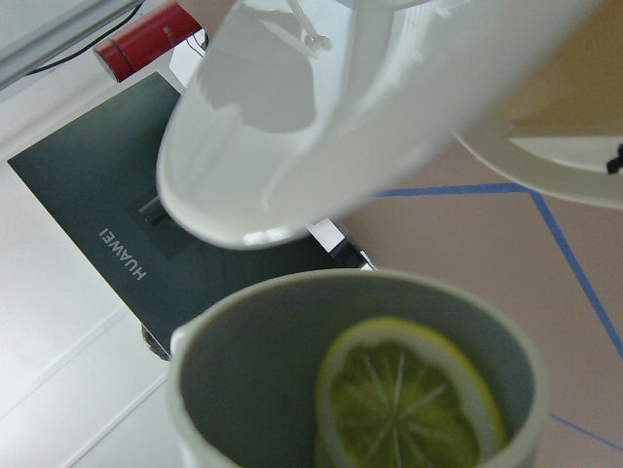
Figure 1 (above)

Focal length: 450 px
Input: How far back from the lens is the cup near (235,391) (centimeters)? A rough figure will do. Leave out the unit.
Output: 14
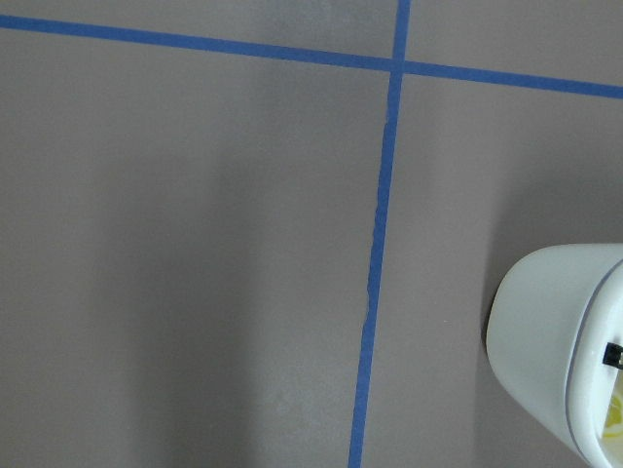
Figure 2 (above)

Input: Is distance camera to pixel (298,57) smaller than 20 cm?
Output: No
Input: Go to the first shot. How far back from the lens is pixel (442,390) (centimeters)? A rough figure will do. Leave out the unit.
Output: 14
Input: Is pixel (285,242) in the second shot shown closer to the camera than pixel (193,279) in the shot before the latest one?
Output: Yes
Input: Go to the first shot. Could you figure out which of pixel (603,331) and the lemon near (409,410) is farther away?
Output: pixel (603,331)
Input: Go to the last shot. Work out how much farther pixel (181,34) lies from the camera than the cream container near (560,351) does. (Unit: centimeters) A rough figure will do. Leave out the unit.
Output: 10
